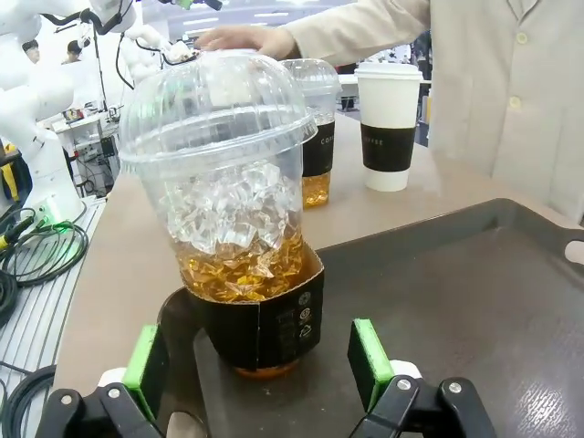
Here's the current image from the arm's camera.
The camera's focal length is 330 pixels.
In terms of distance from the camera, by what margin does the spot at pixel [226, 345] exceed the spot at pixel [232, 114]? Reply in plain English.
The gap is 5.8 cm.
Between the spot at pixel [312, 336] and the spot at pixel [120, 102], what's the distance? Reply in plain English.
Approximately 270.8 cm.
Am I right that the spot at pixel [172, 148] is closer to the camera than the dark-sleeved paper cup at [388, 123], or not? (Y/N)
Y
